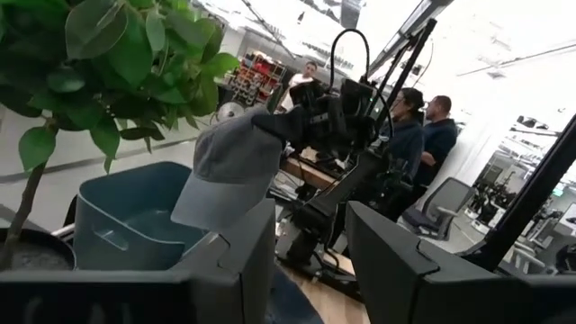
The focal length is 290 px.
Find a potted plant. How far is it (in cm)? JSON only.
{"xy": [112, 63], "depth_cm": 16.9}
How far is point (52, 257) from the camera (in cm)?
33.7
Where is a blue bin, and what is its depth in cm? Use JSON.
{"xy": [129, 238], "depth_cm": 39.5}
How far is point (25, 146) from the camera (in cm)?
20.3
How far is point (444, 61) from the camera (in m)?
4.27
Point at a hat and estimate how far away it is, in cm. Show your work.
Position in the image: (238, 151)
Opposite edges: (211, 230), (254, 107)
Size in the image = sqrt((254 - 211)**2 + (230 - 107)**2) = 130 px
Physical size ~ 19.6 cm
Depth = focal length * physical size / size in the image = 290 * 19.6 / 130 = 43.7 cm
